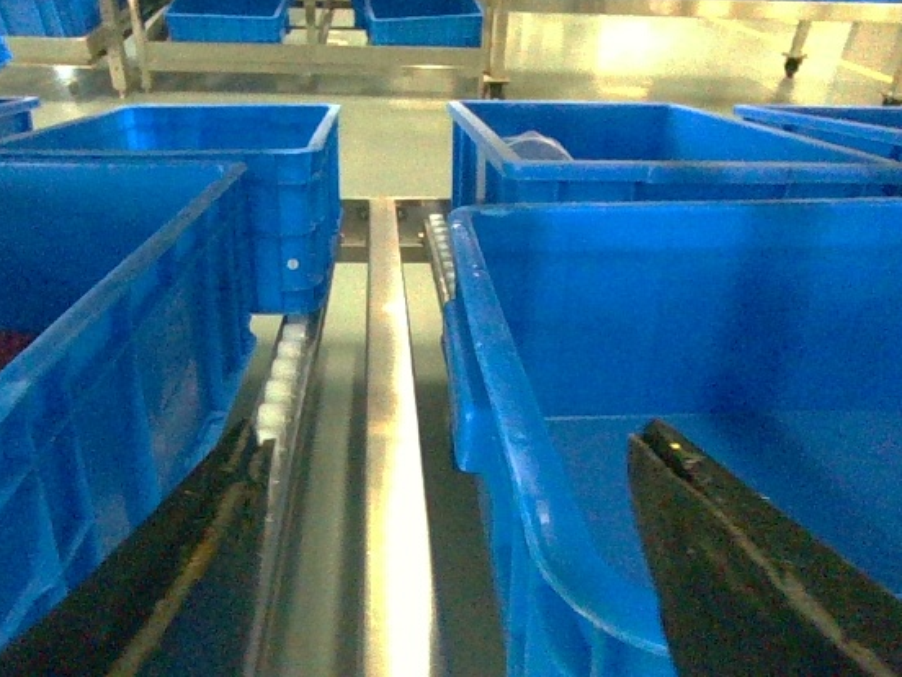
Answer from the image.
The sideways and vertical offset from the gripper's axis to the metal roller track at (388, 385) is 0.4 inches to the left and 10.7 inches down.
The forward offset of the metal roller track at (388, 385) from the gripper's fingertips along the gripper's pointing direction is 14.1 inches.
